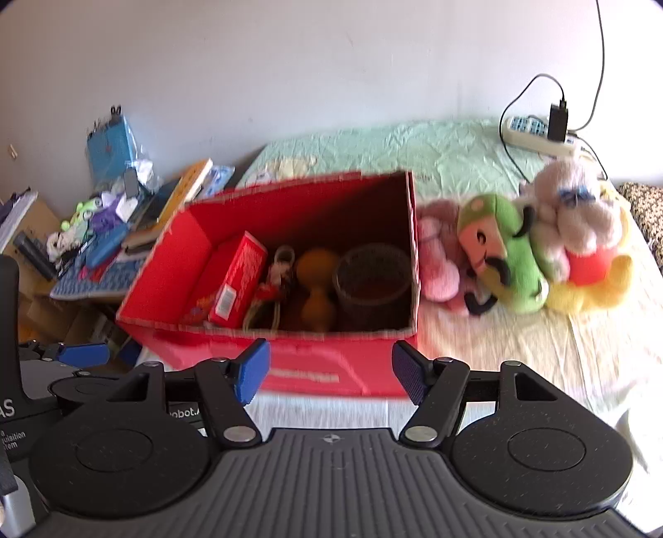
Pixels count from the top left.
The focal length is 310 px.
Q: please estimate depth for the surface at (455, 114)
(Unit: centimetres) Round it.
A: 62
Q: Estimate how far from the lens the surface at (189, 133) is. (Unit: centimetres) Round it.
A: 76
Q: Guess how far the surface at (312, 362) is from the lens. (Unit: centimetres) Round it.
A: 23
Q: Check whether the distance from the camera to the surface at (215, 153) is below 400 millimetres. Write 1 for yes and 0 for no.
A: 0
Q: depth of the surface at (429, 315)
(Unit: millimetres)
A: 335
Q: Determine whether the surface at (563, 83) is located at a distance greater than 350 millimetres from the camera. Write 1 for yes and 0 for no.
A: 1
